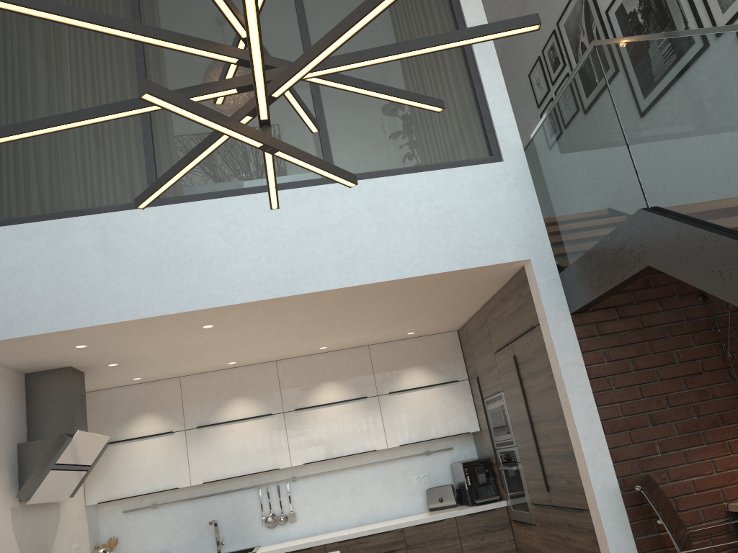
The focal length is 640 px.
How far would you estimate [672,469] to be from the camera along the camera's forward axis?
377 centimetres

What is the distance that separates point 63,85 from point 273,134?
1411mm

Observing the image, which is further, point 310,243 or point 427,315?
point 427,315

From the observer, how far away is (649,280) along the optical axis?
4.13 metres

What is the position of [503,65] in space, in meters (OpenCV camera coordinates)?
(1.57, -2.47, 7.48)

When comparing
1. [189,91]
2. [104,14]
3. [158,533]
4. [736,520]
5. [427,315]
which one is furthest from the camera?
[158,533]

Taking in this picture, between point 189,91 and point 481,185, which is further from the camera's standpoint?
point 481,185

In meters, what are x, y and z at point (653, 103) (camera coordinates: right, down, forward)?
(1.30, -0.79, 2.93)

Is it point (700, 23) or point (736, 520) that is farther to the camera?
point (700, 23)

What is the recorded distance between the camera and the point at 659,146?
2931mm

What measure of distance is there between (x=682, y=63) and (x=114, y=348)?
12.1 feet

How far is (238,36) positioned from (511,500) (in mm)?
5239

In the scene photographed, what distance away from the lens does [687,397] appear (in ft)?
12.8

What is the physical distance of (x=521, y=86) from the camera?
7.07 meters

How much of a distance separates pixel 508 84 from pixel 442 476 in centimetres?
445

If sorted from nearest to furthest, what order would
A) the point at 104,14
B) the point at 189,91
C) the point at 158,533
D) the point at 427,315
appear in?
the point at 104,14 < the point at 189,91 < the point at 427,315 < the point at 158,533

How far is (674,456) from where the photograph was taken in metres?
3.79

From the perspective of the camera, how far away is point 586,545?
3903 mm

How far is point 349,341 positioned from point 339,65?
4408mm

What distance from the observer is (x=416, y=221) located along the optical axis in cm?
409

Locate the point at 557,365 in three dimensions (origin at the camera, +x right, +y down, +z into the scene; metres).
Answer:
(1.16, 0.55, 3.93)

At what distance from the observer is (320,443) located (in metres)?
5.64

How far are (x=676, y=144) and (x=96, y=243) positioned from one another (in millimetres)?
3199
